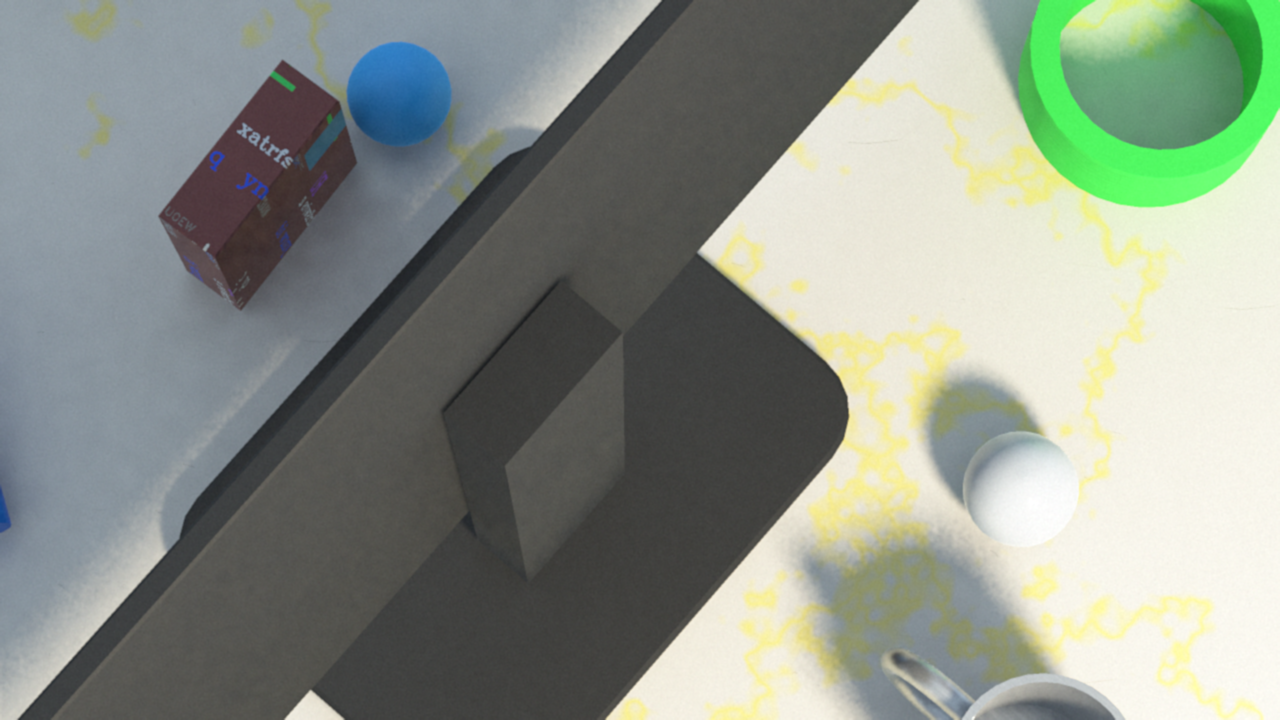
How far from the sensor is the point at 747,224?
1503 mm

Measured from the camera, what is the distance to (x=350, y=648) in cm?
146.2

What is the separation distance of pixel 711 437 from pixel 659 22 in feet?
1.360

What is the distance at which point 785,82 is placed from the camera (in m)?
1.316

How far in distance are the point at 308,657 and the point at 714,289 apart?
0.243m

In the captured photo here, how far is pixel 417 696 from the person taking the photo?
57.44 inches

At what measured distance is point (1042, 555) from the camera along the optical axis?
1.479 metres

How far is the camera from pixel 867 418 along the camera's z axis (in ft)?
4.886

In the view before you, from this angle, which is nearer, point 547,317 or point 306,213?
point 547,317

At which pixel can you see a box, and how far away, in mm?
(260,185), 1409 mm

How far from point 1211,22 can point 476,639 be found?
37.1 cm

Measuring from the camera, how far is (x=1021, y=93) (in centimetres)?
150.4

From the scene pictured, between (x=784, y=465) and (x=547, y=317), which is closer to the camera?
(x=547, y=317)

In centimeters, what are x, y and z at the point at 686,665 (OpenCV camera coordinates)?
(1.7, 11.4, 147.1)

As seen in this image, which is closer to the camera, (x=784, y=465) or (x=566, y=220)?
(x=566, y=220)

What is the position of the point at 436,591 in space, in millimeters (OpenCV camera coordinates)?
(-76, 86, 1466)

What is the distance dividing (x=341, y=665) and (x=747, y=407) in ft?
0.591

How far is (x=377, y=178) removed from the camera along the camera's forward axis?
1507 millimetres
